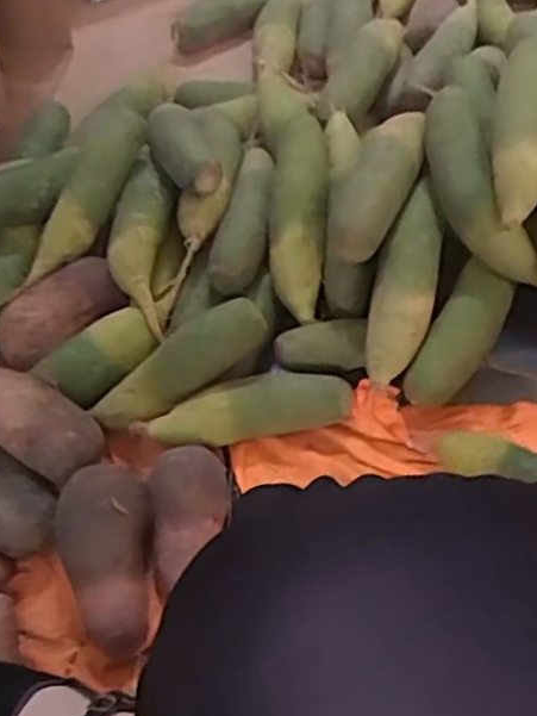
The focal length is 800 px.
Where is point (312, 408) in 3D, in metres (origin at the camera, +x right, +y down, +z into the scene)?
(0.044, 0.051, 0.783)

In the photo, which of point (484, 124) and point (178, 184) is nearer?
point (484, 124)

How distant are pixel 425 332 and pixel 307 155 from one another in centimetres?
23.3

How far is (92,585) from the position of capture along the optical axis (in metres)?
0.627

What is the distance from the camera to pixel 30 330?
2.679 feet

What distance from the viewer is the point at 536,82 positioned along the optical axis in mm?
805

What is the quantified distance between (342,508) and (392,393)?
51.7 cm

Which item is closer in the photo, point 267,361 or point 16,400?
point 16,400

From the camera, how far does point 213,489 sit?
717 mm

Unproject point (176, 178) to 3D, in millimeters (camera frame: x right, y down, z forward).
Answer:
(-96, -186, 887)

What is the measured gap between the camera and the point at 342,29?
1.190 meters

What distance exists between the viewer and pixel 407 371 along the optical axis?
0.764 metres

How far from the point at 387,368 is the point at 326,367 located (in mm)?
66

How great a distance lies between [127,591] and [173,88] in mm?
733

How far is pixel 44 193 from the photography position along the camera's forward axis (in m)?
0.896

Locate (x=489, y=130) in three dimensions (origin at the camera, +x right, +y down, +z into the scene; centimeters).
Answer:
(21.7, -21.8, 81.3)

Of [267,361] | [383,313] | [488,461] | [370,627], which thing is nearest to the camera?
[370,627]

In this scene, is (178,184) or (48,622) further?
(178,184)

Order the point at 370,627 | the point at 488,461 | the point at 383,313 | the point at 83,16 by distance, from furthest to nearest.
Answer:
the point at 83,16, the point at 383,313, the point at 488,461, the point at 370,627

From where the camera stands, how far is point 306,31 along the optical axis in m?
1.152

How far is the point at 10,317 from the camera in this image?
827mm

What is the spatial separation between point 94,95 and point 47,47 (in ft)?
0.298

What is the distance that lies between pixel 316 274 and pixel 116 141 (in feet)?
0.817
